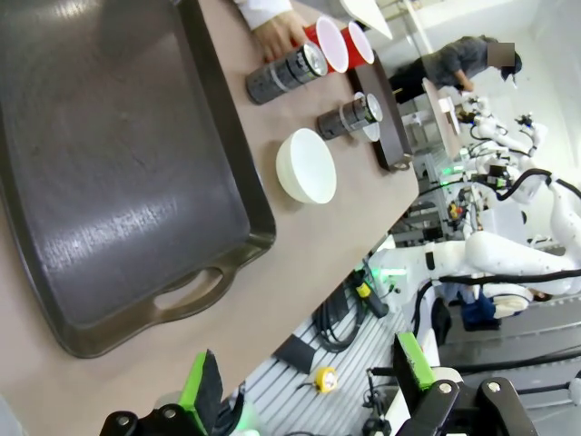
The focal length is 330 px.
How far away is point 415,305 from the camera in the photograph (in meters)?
1.050

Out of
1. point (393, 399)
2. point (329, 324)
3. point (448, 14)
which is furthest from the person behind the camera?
point (448, 14)

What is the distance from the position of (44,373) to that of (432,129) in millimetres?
2763

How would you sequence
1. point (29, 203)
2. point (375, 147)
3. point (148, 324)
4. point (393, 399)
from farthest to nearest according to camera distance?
point (393, 399) > point (375, 147) > point (148, 324) > point (29, 203)

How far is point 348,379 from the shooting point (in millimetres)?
798

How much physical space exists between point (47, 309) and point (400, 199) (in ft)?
2.929

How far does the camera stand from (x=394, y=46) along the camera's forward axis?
3602 millimetres

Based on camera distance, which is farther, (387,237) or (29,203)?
(387,237)

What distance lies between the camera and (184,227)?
33.5cm

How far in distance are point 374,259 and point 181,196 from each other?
79.7cm

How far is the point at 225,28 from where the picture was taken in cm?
43.9

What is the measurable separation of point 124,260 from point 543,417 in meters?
3.243

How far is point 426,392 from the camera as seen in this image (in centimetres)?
8.7

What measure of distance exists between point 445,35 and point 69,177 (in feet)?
14.551

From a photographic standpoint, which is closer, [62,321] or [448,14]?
[62,321]

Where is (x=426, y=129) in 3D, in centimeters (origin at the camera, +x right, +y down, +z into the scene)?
(115.5, -79.5, 256.2)

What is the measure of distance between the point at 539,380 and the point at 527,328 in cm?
99.9

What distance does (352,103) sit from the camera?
0.545 m

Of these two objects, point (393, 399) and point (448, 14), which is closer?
point (393, 399)

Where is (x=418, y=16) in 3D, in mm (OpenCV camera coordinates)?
(1573, -2537, 3283)

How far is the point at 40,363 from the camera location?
19.1 cm

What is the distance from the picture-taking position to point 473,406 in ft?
0.258

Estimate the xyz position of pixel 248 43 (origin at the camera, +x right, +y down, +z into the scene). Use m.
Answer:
(-0.068, -0.293, 0.479)
